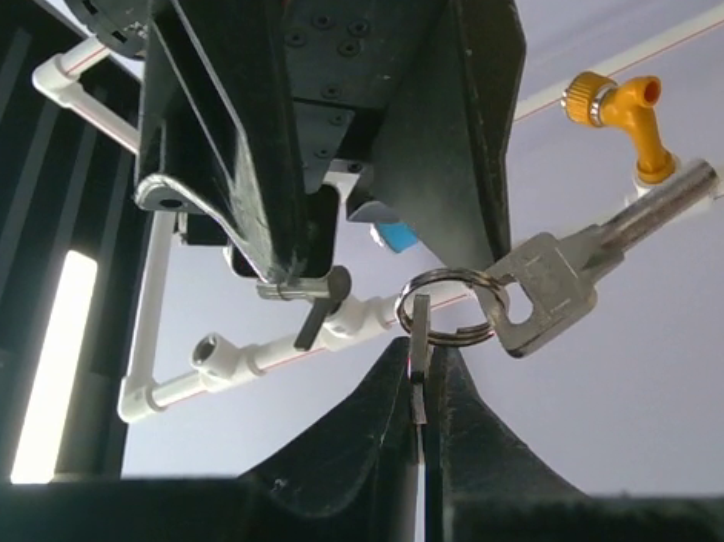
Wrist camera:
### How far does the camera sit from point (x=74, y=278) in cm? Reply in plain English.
241.5cm, roughly.

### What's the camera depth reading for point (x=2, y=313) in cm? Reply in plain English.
I'd estimate 225.5cm.

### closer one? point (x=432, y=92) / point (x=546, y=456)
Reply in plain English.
I'd say point (x=432, y=92).

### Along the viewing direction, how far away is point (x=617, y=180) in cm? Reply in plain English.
Somewhere near 81.2cm.

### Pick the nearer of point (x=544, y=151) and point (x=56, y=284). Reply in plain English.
Point (x=544, y=151), I think.

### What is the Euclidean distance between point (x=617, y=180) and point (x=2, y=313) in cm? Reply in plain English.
About 205.3cm.

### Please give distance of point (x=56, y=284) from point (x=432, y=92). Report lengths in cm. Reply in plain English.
It's about 245.9cm.

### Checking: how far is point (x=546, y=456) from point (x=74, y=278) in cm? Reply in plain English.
Roughly 205.7cm in a straight line.

